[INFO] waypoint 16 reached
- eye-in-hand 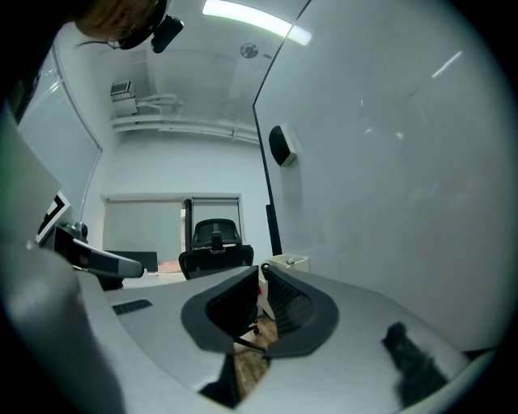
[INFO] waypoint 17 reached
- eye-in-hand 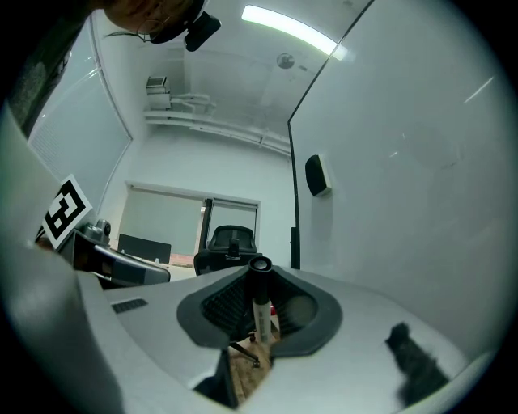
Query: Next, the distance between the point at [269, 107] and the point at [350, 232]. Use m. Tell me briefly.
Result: roughly 2.64 metres
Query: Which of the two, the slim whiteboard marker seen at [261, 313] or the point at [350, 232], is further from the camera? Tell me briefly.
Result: That would be the point at [350, 232].
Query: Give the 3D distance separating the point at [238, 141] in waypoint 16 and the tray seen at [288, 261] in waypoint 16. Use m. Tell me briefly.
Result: Somewhere around 2.44 metres.
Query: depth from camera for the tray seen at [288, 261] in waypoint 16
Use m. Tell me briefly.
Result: Around 0.23 metres.
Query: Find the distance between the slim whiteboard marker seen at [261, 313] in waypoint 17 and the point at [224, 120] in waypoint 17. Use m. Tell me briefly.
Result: Roughly 2.25 metres.
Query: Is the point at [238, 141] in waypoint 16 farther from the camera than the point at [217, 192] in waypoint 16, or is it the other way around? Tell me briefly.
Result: The point at [238, 141] in waypoint 16 is deeper.
